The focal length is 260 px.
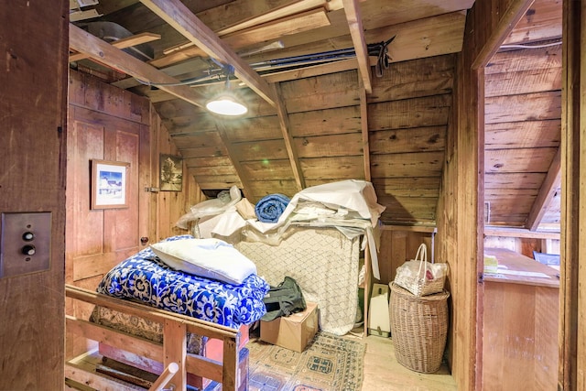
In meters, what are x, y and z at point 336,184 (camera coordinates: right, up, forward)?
(0.41, 0.10, 2.49)

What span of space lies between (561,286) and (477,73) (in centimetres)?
114

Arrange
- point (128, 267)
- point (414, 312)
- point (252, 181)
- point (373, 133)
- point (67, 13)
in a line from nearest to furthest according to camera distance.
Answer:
point (67, 13) → point (128, 267) → point (414, 312) → point (373, 133) → point (252, 181)

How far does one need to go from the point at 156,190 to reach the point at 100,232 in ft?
2.04

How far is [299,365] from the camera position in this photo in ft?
6.43

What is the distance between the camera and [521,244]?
2.60 meters

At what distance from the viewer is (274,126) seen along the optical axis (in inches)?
97.4

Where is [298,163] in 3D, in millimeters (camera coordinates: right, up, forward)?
(60, 325, 2652)

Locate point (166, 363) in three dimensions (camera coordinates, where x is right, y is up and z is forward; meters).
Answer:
(-0.57, -0.75, 1.17)

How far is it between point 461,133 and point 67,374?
8.48 ft

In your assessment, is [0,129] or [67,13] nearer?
[0,129]

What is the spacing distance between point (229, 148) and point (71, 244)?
153 cm

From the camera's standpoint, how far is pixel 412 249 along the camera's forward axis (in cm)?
279

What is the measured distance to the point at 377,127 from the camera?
7.34ft

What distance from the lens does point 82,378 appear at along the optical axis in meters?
1.30

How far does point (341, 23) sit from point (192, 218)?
2.28 m

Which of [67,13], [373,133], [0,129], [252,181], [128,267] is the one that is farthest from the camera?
[252,181]

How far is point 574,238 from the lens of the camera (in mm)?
721

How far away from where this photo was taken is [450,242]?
77.0 inches

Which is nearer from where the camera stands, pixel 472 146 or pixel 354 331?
pixel 472 146

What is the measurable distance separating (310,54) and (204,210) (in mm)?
1916

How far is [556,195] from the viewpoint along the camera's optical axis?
2186 millimetres

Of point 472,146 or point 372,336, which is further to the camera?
point 372,336
